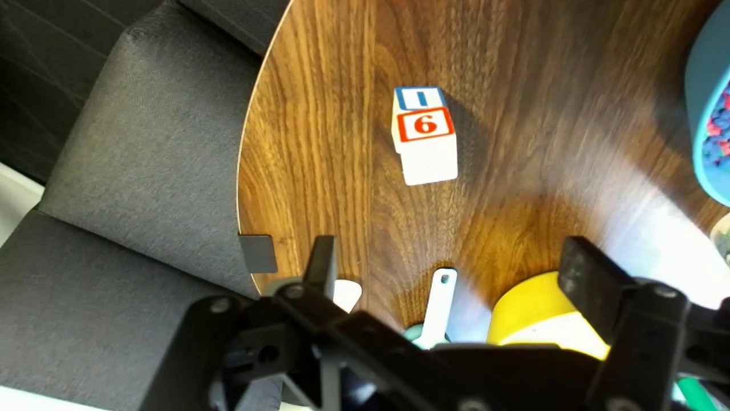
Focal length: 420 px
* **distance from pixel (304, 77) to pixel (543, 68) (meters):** 0.148
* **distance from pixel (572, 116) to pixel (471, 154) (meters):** 0.071
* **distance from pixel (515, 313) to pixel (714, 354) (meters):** 0.283
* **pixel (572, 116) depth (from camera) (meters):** 0.285
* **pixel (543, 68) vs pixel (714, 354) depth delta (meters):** 0.149
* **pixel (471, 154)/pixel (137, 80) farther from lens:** pixel (137, 80)
